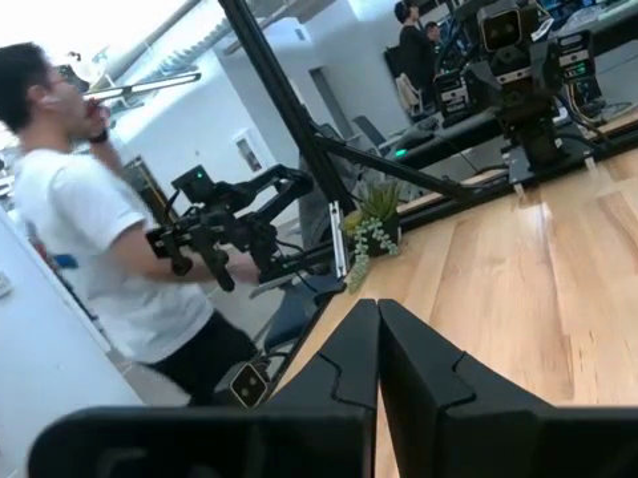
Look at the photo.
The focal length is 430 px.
Report the depth value at the surface at column 227, row 106.
A: 366 inches B: 108 inches C: 676 inches D: 199 inches
Answer: D
Report the depth value at the surface at column 420, row 276.
A: 228 inches B: 50 inches C: 24 inches D: 107 inches
Answer: C
Report the depth value at the surface at column 597, row 21.
A: 37 inches B: 56 inches C: 25 inches D: 17 inches
Answer: A
Report the depth value at the surface at column 266, row 63.
A: 30 inches B: 16 inches C: 56 inches
Answer: A
